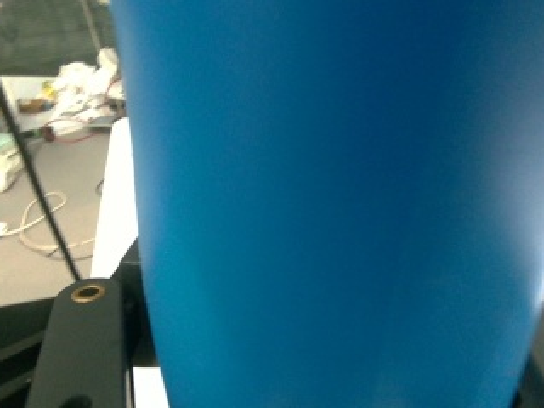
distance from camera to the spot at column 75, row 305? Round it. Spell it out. Eight centimetres
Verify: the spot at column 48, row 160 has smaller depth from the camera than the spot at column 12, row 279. No
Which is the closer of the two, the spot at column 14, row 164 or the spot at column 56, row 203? The spot at column 56, row 203
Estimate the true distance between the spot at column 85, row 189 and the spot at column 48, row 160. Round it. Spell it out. Eighty-two centimetres
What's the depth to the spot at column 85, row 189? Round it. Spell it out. Two hundred twenty-five centimetres
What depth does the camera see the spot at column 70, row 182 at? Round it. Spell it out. Two hundred thirty-eight centimetres
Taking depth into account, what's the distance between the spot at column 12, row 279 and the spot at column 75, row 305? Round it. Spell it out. One hundred ninety centimetres
